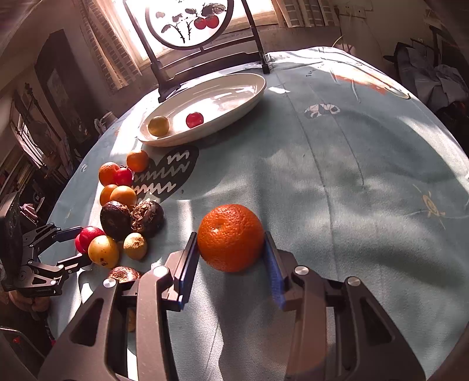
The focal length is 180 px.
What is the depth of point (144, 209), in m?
0.175
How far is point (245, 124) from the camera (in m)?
0.246
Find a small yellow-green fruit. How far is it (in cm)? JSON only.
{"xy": [158, 125], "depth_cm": 28.2}
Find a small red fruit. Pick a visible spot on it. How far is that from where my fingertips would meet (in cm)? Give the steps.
Where the fingertips would meet: at (233, 240), depth: about 12.9 cm
Small red fruit: at (194, 119), depth: about 25.7 cm
Ahead = object depth - fingertip depth = 25.7 - 12.9 = 12.8 cm
Right of the fingertips: about -5.8 cm
Down from the fingertips: about -14.6 cm
Distance = sqrt(ahead^2 + right^2 + down^2) = sqrt(12.8^2 + (-5.8)^2 + (-14.6)^2) = 20.3 cm
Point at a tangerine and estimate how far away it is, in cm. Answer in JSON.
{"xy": [230, 237], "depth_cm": 10.2}
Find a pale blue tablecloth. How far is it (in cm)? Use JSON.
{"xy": [337, 182], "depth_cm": 14.0}
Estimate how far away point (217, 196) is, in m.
0.181
